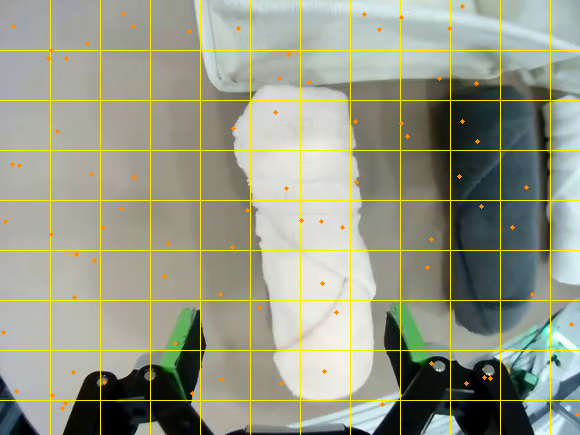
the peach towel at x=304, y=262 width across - 6.2 cm.
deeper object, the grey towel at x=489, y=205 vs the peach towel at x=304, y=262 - The grey towel.
